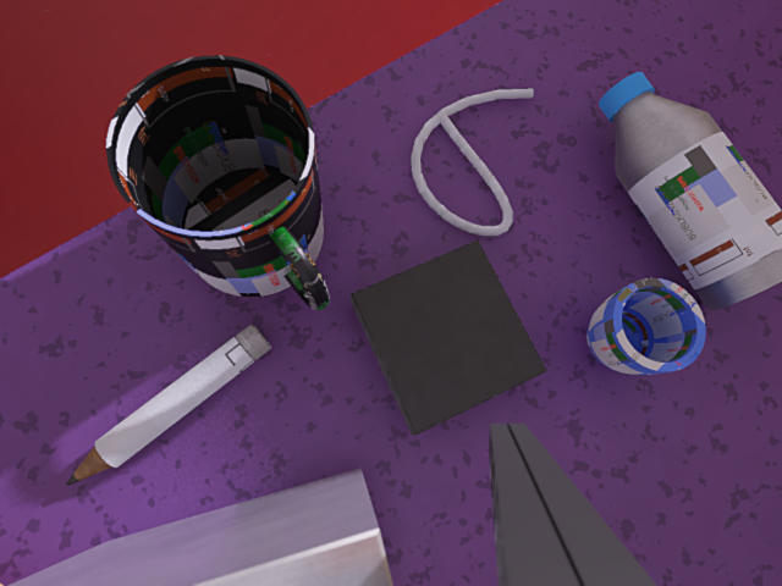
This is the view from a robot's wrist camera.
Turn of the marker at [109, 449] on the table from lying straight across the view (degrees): 40
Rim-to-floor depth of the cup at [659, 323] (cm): 4.6
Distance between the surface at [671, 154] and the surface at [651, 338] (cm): 10.7
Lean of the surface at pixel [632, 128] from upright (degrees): 25
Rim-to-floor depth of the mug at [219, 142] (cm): 9.9
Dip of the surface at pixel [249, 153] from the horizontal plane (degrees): 89
